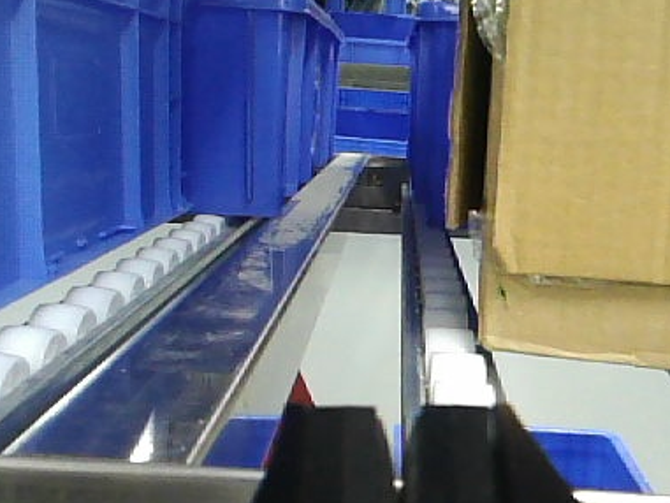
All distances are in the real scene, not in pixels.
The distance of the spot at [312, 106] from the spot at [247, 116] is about 17 centimetres.
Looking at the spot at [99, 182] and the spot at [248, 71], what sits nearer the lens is the spot at [99, 182].
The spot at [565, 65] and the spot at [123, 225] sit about 29 centimetres from each other.
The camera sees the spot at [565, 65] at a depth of 33 centimetres.
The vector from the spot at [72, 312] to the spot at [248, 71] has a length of 28 centimetres.
